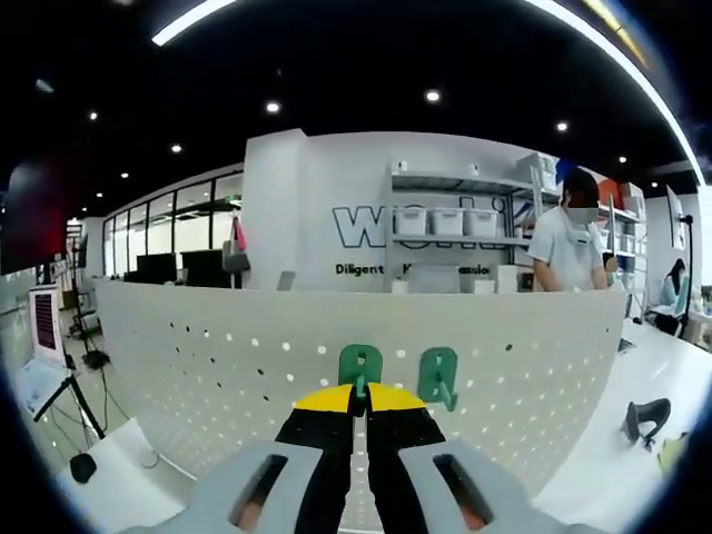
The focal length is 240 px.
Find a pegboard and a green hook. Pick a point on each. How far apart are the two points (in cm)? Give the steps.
Pegboard: at (223, 367), depth ~ 16.4 cm
Green hook: at (359, 365), depth ~ 14.4 cm
Difference in the image plane ~ 11.7 cm
Depth difference = 16.4 - 14.4 = 2.0 cm
Total distance = sqrt(difference in the image plane**2 + depth difference**2) = sqrt(11.7**2 + 2.0**2) = 11.9 cm
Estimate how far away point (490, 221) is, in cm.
185.0
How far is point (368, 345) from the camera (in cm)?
14.5
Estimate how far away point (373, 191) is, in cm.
250.3
